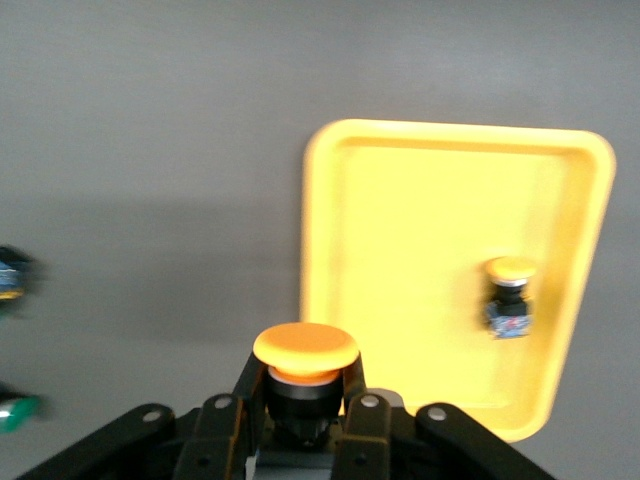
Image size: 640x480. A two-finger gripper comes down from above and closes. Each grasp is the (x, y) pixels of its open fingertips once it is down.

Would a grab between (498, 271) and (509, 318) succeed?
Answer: No

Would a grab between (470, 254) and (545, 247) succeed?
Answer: No

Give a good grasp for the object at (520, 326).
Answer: [[476, 295], [531, 295]]

